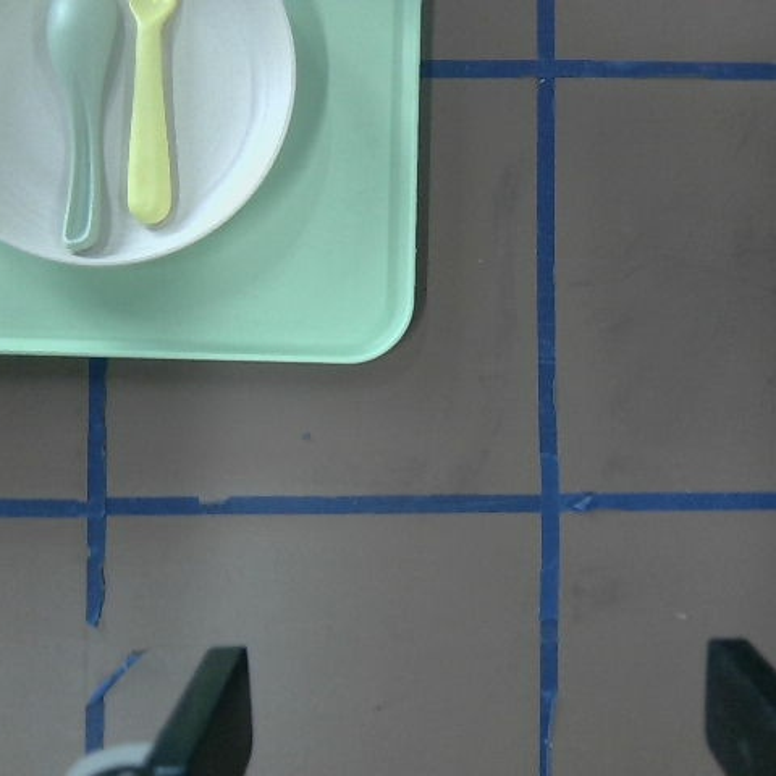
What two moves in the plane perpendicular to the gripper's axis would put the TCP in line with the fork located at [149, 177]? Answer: Left 156 millimeters / up 145 millimeters
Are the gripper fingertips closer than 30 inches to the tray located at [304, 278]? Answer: Yes
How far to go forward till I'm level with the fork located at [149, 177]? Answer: Roughly 251 millimeters
